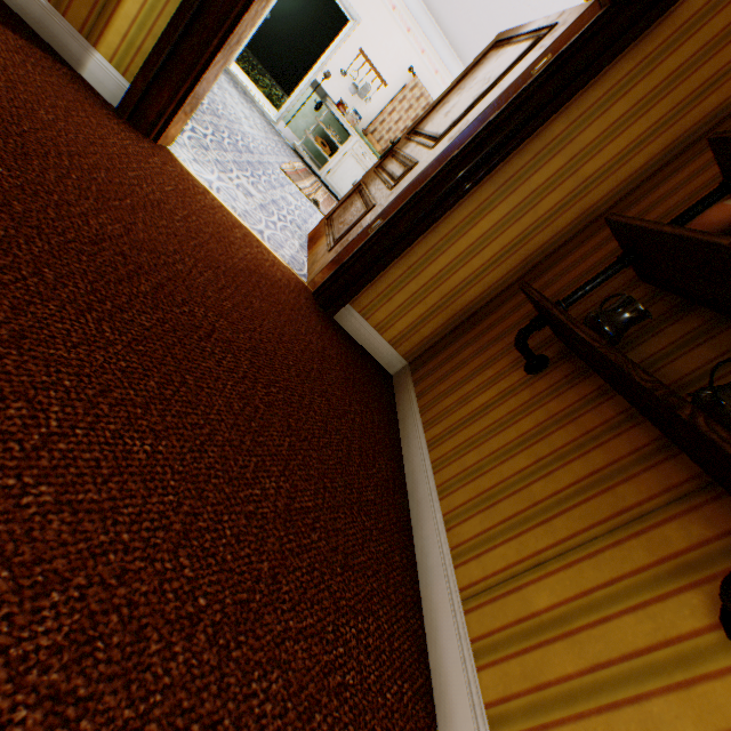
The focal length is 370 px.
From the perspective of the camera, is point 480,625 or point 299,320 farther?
point 299,320

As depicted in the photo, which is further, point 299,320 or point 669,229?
point 299,320

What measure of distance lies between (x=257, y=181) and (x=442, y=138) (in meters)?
1.88

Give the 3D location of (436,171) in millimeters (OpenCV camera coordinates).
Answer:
(443, -1200, 2266)

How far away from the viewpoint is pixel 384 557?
138cm

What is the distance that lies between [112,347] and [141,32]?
1.94 metres

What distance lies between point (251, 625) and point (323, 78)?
8459 millimetres

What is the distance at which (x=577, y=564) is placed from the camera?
1.11 m

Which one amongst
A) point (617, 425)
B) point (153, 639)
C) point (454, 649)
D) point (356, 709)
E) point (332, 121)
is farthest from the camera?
point (332, 121)

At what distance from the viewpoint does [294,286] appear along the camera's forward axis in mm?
2455

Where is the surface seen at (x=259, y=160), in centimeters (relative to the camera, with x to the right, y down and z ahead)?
(-119, -230, 410)

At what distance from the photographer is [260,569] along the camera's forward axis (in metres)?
0.96

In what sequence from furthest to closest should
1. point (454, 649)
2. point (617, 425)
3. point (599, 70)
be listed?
point (599, 70), point (617, 425), point (454, 649)

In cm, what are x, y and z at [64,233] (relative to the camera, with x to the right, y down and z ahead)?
(-96, -42, 117)

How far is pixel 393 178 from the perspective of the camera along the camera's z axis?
106 inches

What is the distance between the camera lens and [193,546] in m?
0.86

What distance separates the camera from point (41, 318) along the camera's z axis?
932 mm

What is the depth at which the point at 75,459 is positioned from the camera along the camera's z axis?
0.79 metres

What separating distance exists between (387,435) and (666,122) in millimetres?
2399

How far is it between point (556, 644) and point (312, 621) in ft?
2.24

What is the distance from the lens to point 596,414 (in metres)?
1.40

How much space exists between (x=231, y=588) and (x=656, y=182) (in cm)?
286

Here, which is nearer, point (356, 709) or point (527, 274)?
point (356, 709)
